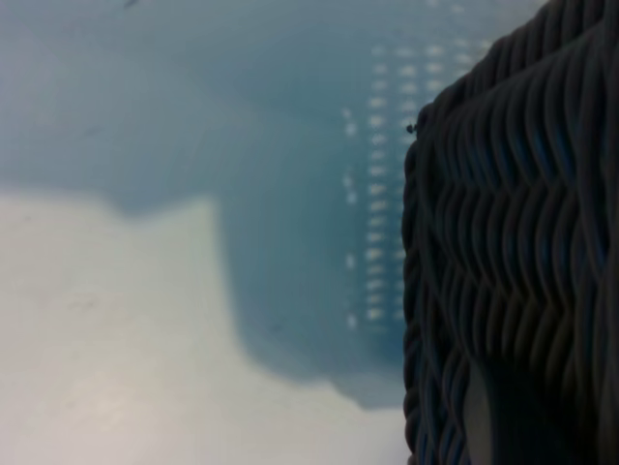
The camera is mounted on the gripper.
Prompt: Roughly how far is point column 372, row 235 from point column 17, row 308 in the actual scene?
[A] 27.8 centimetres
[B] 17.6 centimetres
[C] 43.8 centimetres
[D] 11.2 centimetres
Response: D

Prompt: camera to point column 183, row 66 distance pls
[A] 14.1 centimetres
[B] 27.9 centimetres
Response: A

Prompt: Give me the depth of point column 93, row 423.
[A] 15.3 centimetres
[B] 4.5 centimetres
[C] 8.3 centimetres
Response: A

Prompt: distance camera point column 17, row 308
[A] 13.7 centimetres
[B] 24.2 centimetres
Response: A

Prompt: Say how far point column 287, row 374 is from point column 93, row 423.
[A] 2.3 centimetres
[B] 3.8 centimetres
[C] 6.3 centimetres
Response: C

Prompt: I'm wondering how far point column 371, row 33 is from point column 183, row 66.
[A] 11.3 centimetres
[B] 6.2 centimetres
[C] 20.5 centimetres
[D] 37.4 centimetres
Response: B

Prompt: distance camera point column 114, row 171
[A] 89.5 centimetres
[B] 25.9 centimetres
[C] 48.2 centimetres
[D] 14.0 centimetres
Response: D

